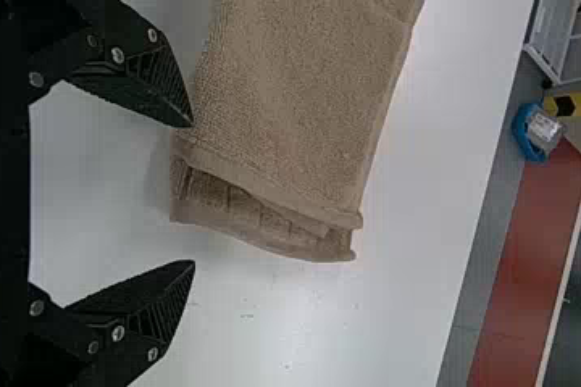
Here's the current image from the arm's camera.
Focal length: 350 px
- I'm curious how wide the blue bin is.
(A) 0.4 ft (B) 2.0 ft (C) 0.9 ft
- C
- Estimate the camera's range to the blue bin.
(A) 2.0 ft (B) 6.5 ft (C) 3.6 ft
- B
